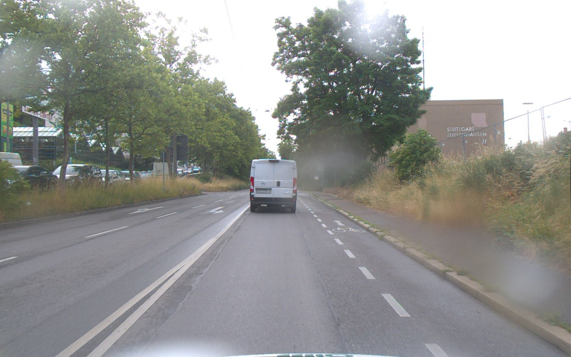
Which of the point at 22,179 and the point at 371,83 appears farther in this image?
the point at 371,83

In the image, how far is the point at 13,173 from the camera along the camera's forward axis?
16100 millimetres

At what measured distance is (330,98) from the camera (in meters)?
37.2

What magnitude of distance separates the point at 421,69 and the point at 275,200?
23835 mm

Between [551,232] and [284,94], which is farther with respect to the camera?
[284,94]

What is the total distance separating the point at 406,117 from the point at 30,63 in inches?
1037

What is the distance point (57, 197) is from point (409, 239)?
14.4 meters

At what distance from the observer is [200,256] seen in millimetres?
9182

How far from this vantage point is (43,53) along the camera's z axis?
19067 mm

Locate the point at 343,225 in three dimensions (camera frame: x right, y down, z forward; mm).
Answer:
(1706, 1526, 15322)

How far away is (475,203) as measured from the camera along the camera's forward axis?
11.8 metres

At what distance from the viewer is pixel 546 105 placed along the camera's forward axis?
50.4 ft

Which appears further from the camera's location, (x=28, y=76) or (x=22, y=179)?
(x=28, y=76)

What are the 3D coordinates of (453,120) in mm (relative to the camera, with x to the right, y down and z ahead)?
(20175, -6425, 59229)

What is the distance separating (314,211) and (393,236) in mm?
9848

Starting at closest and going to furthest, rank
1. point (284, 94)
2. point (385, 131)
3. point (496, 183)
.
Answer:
point (496, 183) → point (284, 94) → point (385, 131)

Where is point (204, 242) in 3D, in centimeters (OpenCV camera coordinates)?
(-201, 149, 1119)

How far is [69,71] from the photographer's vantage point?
66.5 feet

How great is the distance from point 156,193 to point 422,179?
18.2m

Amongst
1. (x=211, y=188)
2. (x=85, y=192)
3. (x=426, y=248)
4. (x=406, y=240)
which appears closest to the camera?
(x=426, y=248)

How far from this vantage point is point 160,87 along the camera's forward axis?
1848 cm

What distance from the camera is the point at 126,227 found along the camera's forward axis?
577 inches

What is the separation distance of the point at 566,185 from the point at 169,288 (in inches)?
315
